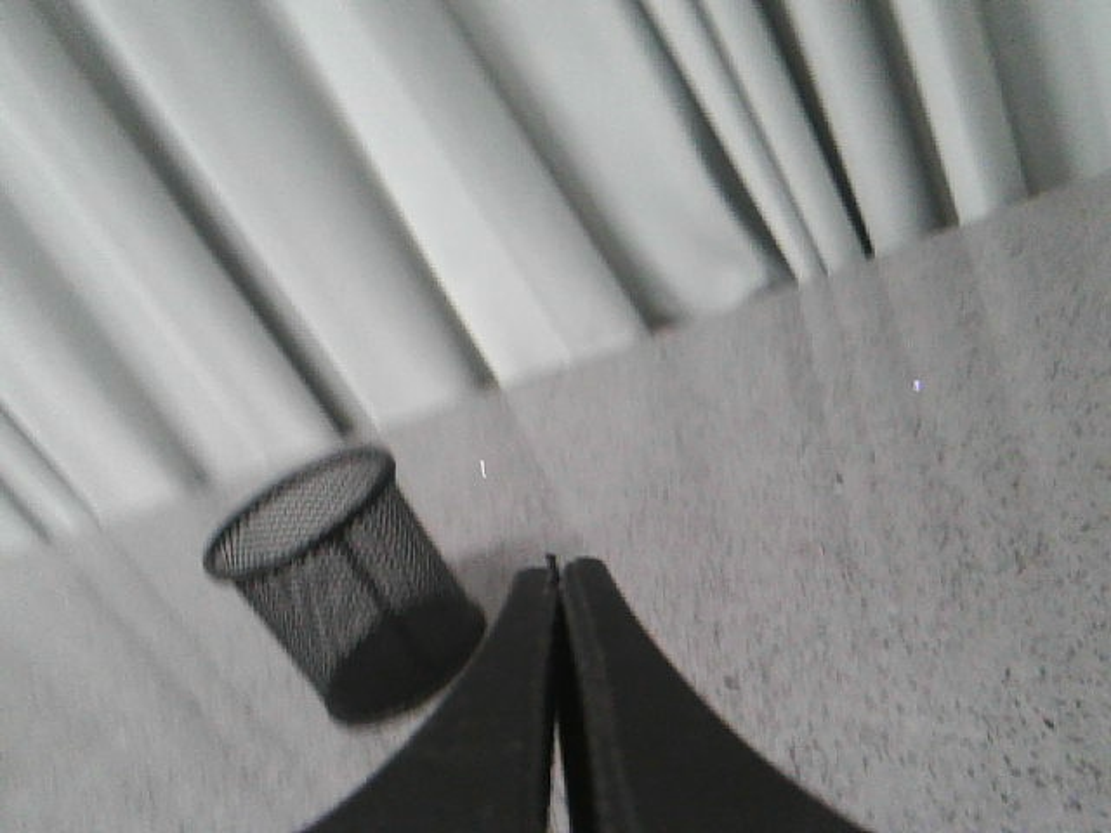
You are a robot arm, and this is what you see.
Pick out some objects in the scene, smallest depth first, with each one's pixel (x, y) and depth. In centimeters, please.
black mesh pen holder: [335, 561], 33.3 cm
white curtain: [238, 236], 68.5 cm

